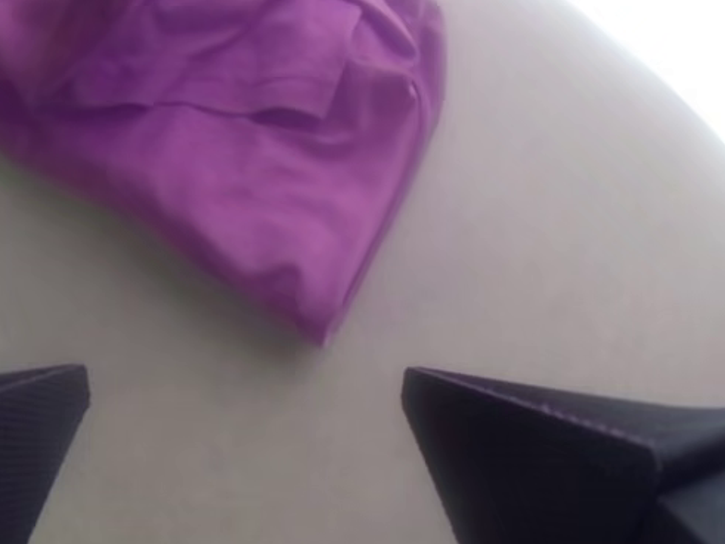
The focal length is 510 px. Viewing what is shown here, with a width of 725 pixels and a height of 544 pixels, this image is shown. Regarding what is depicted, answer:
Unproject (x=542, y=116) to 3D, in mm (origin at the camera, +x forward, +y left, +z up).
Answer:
(287, -114, 92)

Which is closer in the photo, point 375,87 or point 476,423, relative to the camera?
point 476,423

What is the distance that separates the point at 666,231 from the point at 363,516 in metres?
0.26

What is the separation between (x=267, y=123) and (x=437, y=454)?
17.5 centimetres

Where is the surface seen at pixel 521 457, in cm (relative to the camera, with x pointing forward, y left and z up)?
(7.1, -2.5, -2.8)

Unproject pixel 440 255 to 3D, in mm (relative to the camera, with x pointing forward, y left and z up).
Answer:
(251, -39, 8)

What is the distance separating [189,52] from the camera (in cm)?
21.6

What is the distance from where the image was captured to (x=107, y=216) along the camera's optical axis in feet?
0.69

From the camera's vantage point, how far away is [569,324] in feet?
0.87

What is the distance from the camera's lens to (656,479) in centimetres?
4.8

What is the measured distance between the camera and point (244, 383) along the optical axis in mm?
215

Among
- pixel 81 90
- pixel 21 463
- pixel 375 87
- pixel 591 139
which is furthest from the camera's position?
pixel 591 139

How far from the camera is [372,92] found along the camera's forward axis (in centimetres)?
23.9

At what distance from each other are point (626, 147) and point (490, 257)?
0.474ft

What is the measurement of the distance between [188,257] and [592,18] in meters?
0.34

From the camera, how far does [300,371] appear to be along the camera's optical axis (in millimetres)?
222

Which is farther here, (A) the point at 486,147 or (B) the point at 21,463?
(A) the point at 486,147

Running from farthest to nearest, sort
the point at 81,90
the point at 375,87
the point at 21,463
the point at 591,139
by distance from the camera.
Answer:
1. the point at 591,139
2. the point at 375,87
3. the point at 81,90
4. the point at 21,463

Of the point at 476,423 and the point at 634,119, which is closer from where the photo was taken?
the point at 476,423

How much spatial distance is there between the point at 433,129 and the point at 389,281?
0.09m

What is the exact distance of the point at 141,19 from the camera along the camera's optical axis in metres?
0.21

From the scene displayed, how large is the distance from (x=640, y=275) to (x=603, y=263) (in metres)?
0.03

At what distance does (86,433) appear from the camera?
0.19m
